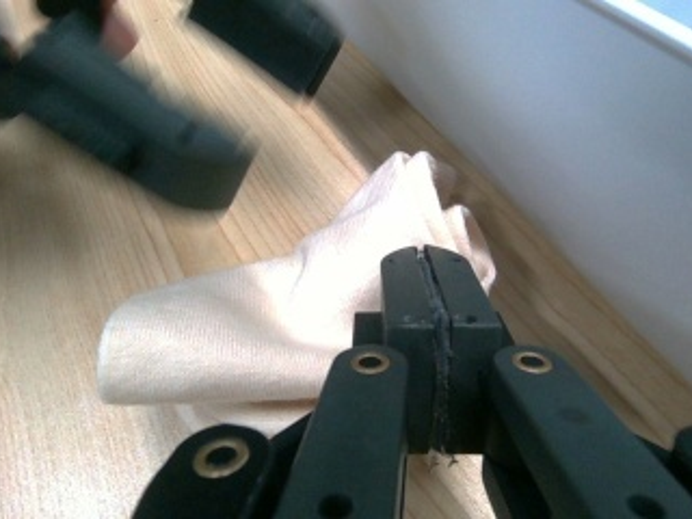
Question: I'd like to know which is nearer the camera: the surface at (165, 115) or the surface at (474, 472).
Answer: surface at (165, 115)

Question: In three-dimensional space, how far apart are the surface at (515, 349) and the surface at (474, 472), in cm? Just the number.
Answer: 5.2

Question: Has the surface at (515, 349) got more than 3 centimetres of space between it and the camera? Return a boolean.
Answer: True

